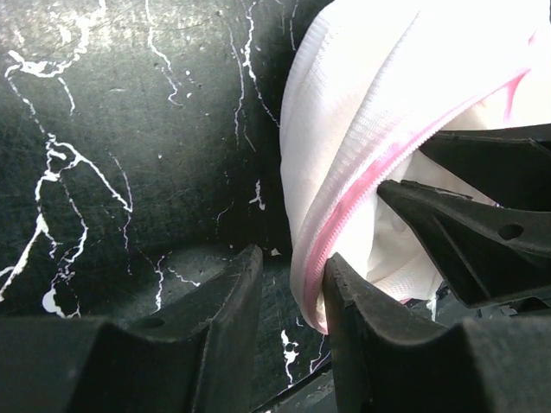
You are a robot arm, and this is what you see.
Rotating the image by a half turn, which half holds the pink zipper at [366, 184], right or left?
left

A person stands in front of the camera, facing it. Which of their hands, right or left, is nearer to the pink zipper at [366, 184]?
left

